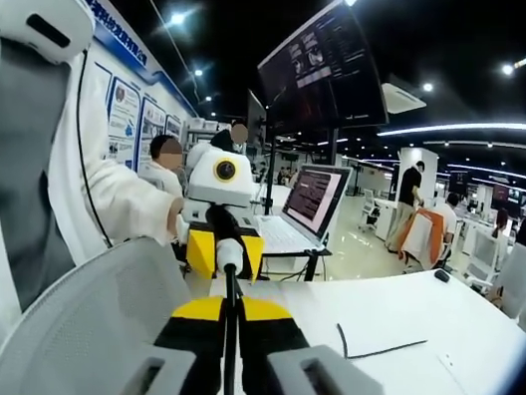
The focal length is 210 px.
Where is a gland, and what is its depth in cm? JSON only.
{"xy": [229, 255], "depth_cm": 15.7}
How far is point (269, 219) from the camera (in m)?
0.810
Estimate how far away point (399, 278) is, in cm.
62.5
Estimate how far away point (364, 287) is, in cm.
58.6
